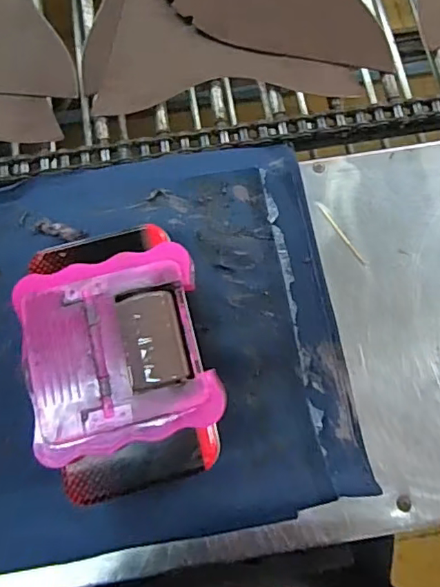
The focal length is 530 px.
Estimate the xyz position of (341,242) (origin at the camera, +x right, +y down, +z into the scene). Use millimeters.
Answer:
(105, -47, 463)

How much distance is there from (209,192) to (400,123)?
201 millimetres

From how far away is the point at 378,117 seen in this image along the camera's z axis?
19.68 inches

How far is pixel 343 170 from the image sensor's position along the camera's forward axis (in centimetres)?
47.7

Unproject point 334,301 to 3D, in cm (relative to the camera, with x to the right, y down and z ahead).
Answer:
(9.5, 0.2, 45.7)

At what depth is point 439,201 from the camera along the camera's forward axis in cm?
47.2

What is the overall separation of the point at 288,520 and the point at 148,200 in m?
0.27

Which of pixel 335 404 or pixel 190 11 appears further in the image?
pixel 190 11

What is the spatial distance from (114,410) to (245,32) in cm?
38.9

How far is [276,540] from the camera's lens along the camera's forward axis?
434 millimetres

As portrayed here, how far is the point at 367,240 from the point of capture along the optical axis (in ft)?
1.53

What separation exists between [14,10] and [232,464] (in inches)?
18.30

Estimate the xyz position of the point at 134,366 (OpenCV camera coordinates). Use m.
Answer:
(-0.049, 0.039, 0.316)

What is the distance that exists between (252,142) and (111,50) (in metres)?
0.17

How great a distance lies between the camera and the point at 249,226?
459 millimetres

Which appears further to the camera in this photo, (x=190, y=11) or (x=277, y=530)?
(x=190, y=11)

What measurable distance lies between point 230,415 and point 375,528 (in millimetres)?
133

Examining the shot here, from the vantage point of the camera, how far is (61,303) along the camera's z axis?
31.9 cm

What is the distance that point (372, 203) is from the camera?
47.3cm

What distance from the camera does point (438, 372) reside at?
453mm
